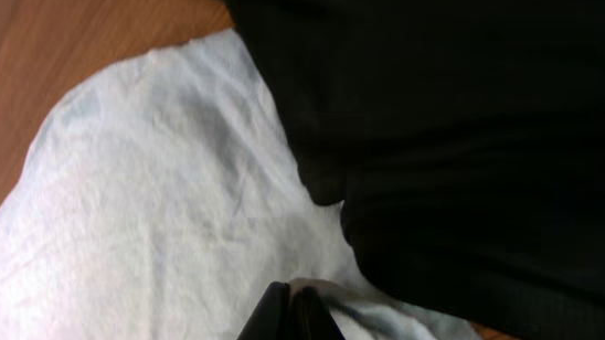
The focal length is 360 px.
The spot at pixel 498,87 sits 13.0 centimeters from the camera.
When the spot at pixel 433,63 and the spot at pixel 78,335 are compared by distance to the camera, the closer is the spot at pixel 433,63.
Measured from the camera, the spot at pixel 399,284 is 14.2 centimeters away.
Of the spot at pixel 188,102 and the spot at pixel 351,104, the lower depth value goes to the spot at pixel 351,104.
